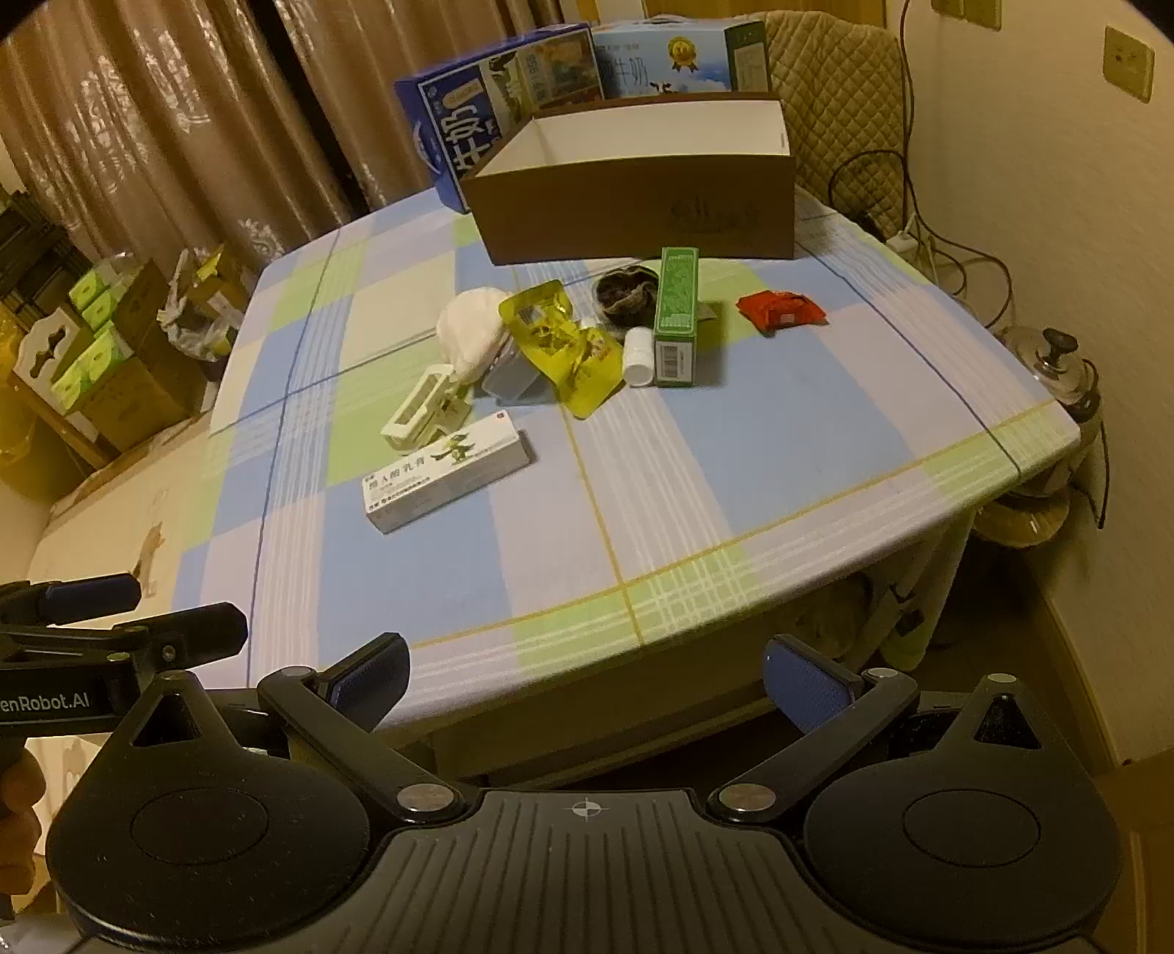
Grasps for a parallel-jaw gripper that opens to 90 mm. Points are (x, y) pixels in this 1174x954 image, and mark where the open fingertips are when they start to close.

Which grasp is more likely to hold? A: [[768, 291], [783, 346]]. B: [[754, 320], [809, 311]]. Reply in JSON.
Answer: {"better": "A", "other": "too_narrow"}

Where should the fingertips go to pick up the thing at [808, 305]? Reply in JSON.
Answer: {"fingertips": [[734, 321], [828, 307]]}

